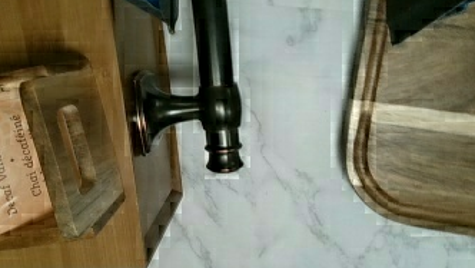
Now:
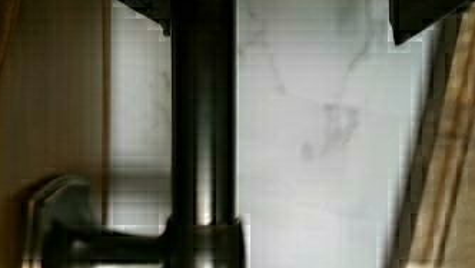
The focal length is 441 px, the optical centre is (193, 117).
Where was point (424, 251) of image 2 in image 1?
[363, 92]
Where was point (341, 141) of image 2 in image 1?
[311, 31]
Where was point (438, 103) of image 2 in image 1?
[369, 0]
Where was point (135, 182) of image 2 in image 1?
[184, 72]
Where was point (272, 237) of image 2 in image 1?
[271, 96]
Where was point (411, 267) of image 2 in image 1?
[355, 101]
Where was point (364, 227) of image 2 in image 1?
[328, 84]
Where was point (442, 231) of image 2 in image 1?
[373, 80]
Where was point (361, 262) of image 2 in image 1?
[327, 105]
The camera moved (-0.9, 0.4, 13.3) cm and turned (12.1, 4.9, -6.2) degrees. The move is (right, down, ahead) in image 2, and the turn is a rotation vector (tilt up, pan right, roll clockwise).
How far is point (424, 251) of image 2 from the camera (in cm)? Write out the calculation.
Match in image 1: (363, 92)
Lens distortion: small
Corrected for the turn = (363, 92) rotated by (-12.1, -4.9, 6.2) degrees = (320, 201)
Shift in x = 320 - 424 = -104 px
Pixels from centre = 320 - 193 = 127 px
Depth = (focal length * move right - pixels from centre * move ahead) / shift = (441 * (-0.9) - 127 * 13.3) / (-104) = (-396.9 - 1689.1) / (-104) = -2086 / (-104) = 20.1 cm
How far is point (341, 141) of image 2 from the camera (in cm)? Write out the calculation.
Match in image 1: (311, 31)
Lens distortion: small
Corrected for the turn = (311, 31) rotated by (-12.1, -4.9, 6.2) degrees = (273, 137)
Shift in x = 273 - 341 = -68 px
Pixels from centre = 273 - 193 = 80 px
Depth = (focal length * move right - pixels from centre * move ahead) / shift = (441 * (-0.9) - 80 * 13.3) / (-68) = (-396.9 - 1064) / (-68) = -1460.9 / (-68) = 21.5 cm
